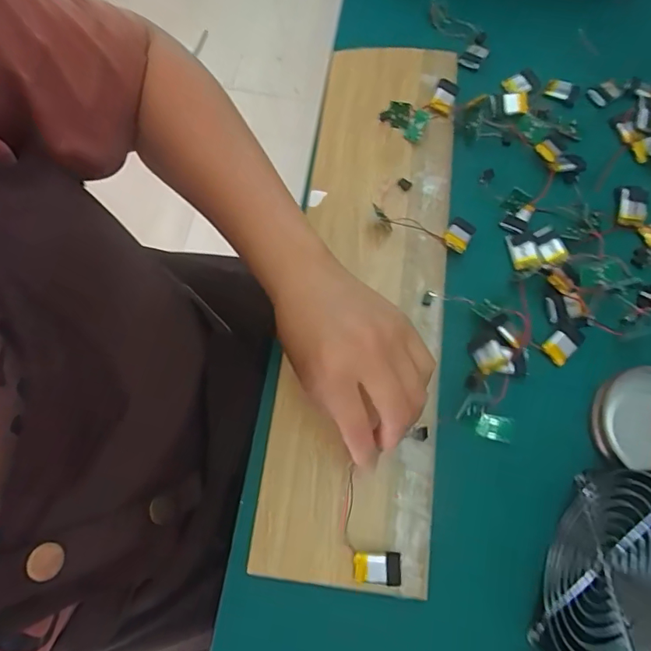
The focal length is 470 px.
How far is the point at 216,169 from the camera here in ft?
1.035

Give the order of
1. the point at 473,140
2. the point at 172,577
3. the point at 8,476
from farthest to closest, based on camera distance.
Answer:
1. the point at 473,140
2. the point at 172,577
3. the point at 8,476

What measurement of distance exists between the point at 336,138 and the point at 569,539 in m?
0.367

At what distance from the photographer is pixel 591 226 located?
0.400 m

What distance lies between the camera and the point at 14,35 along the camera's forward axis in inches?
9.07

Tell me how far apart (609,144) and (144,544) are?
49.8cm

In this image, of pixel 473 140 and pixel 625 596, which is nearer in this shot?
pixel 625 596

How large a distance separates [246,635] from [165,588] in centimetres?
9.3

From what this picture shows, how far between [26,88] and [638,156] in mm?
477

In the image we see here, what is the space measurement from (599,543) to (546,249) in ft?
0.735

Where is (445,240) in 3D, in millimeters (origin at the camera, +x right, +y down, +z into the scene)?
(98, -70, 386)

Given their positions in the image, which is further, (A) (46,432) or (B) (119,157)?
(B) (119,157)

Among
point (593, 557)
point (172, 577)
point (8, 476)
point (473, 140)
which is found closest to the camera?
point (8, 476)

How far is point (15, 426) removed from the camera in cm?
23.5

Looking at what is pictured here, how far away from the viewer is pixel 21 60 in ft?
0.770

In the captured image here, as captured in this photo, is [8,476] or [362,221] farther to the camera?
[362,221]

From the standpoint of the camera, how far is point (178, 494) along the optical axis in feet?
1.026

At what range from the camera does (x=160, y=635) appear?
39.6 centimetres

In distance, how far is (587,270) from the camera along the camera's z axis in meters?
0.361

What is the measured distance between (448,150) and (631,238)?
0.173m

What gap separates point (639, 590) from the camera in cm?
25.1

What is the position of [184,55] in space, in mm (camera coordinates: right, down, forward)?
(-105, -202, 351)

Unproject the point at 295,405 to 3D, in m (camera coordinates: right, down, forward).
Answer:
(-0.021, 0.056, 0.331)
